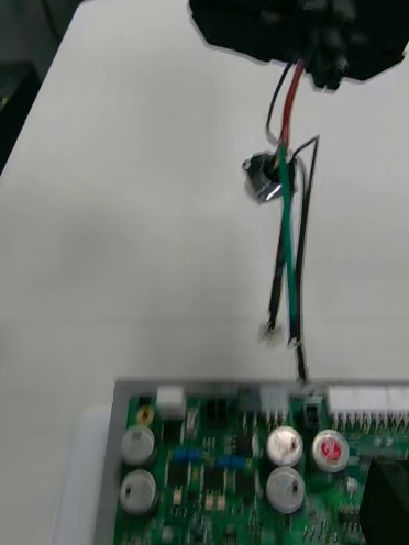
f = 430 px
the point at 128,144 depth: 638 millimeters.
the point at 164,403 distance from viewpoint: 232 millimeters.
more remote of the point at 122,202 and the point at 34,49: The point at 34,49.
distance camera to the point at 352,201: 542 millimeters.
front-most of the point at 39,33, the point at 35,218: The point at 35,218.
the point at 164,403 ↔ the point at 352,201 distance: 402 millimeters.
